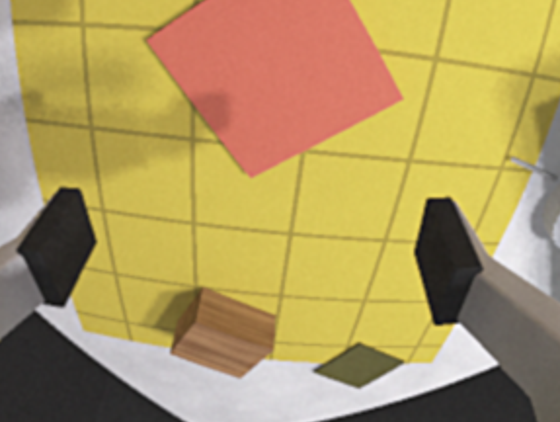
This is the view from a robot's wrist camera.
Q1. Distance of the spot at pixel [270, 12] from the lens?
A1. 17 cm

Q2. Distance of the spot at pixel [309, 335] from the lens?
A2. 31 cm

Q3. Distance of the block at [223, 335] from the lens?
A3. 26 cm

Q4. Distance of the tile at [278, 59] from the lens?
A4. 18 cm

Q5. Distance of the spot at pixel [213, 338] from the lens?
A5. 27 cm

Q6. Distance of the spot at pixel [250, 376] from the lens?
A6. 35 cm

